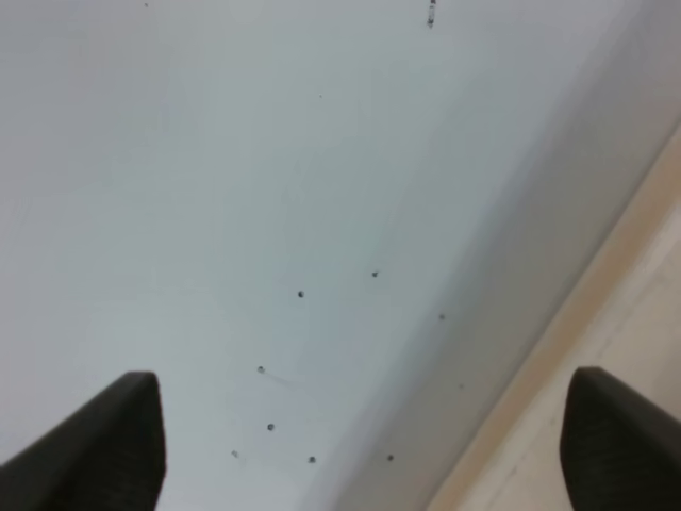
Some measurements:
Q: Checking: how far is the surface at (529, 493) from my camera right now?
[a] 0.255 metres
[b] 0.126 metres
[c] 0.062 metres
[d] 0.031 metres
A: a
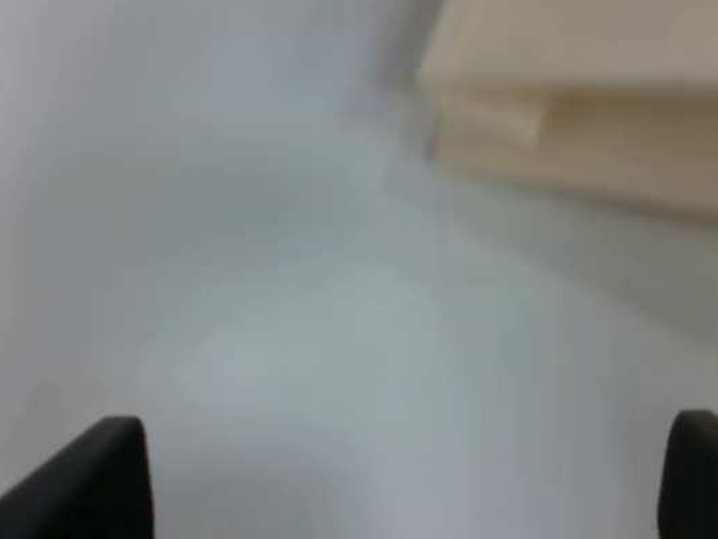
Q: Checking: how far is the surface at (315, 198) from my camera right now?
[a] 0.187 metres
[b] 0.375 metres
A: b
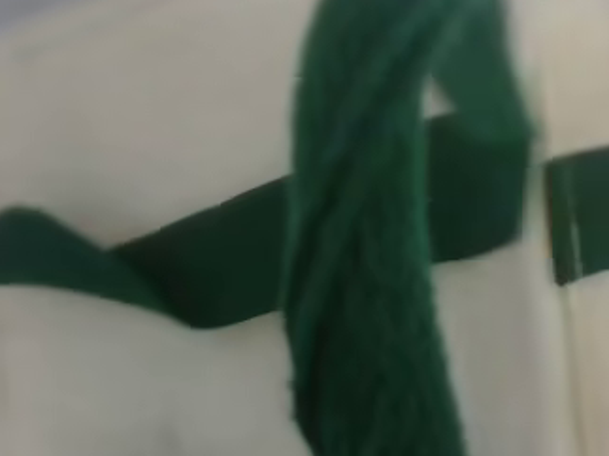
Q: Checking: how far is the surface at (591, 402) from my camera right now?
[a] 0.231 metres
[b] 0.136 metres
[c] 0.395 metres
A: c
